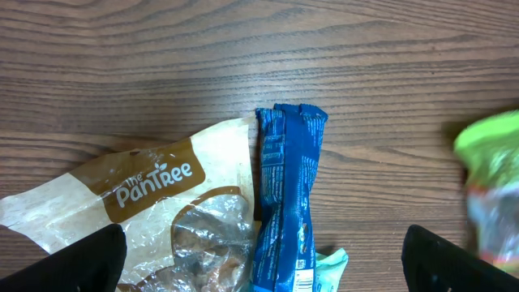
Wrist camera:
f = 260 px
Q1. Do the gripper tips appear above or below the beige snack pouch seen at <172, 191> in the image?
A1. below

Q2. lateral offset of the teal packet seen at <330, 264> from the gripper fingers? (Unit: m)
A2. right: 0.063 m

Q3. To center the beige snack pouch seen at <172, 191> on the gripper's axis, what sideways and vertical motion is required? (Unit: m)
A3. left: 0.062 m; down: 0.037 m

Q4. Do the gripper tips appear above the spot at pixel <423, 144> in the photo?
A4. no

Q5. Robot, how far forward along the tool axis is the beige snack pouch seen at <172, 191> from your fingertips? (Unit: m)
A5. 0.082 m

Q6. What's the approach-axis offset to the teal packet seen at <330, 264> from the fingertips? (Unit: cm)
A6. 9.4 cm

